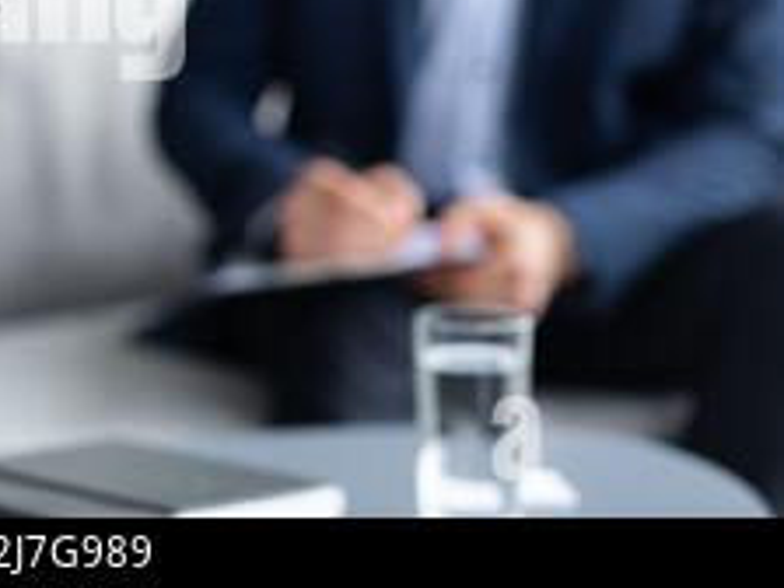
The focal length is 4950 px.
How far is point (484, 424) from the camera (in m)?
2.849
